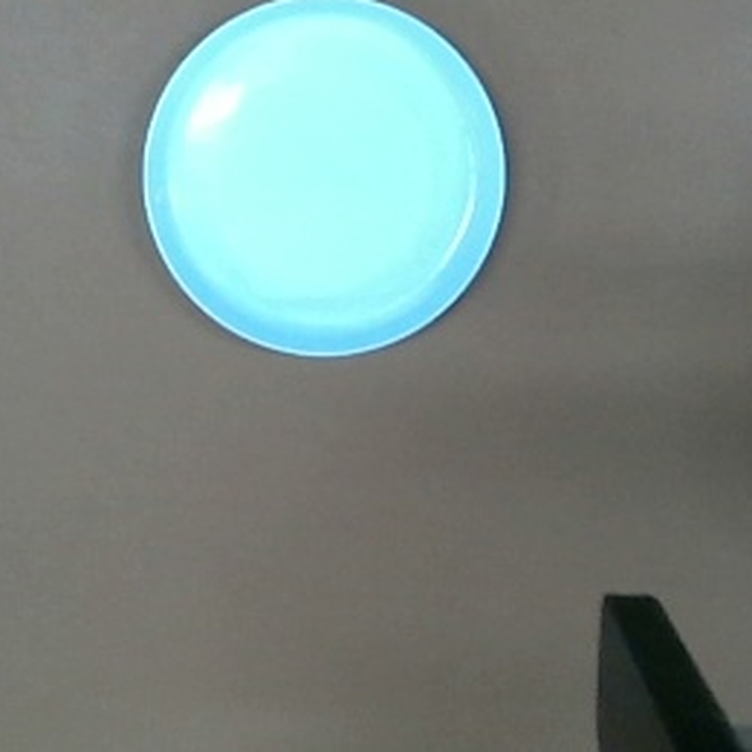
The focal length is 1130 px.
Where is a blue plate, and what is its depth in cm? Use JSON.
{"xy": [325, 137], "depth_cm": 58.9}
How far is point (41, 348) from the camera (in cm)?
60.1
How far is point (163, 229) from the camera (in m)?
0.585
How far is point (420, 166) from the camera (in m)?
0.589
